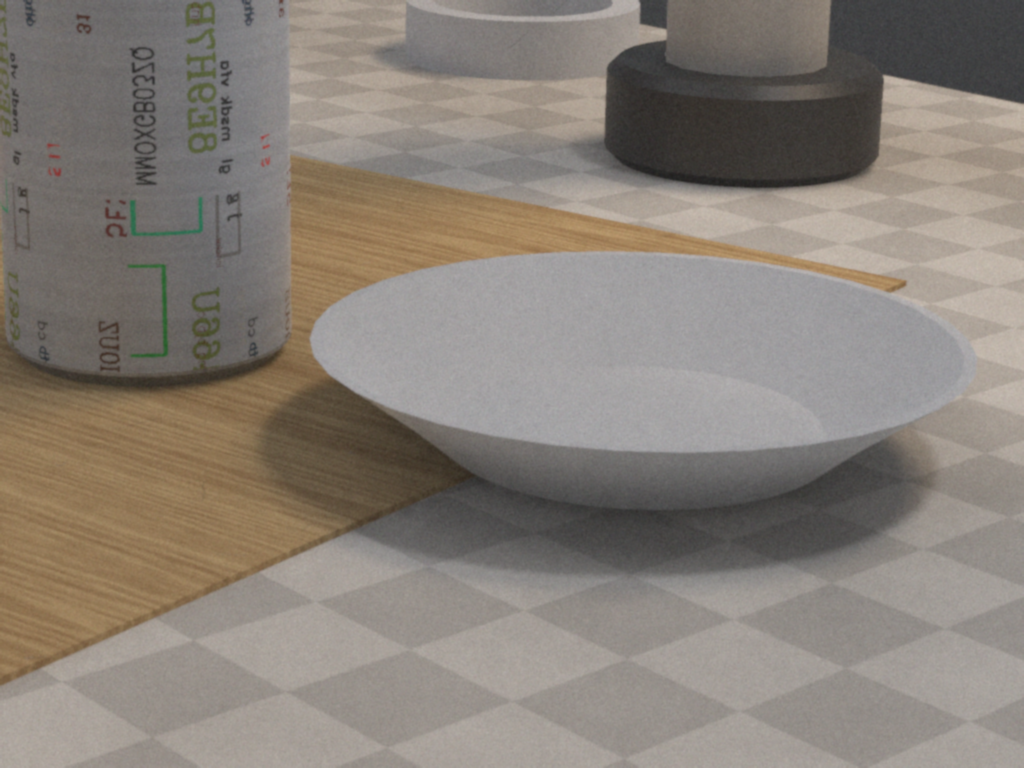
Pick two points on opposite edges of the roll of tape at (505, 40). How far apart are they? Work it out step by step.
Physical span ≈ 9.6 cm
Edges: (406, 40), (638, 40)
Apparent span = 638 − 406 = 232 px
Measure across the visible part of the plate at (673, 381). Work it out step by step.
Physical span ≈ 14.3 cm
Edges: (327, 372), (965, 389)
Apparent span = √((965 − 327)² + (389 − 372)²) = 638 px
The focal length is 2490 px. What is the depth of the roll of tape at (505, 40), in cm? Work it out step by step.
Distance from the camera = focal length × physical span ÷ apparent span = 2490 × 9.6 ÷ 232 = 103.0 cm
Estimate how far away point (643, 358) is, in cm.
63.7
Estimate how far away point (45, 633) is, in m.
0.481
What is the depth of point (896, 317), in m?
0.617
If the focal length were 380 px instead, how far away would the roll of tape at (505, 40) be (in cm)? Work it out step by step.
Distance from the camera = focal length × physical span ÷ apparent span = 380 × 9.6 ÷ 232 = 15.7 cm
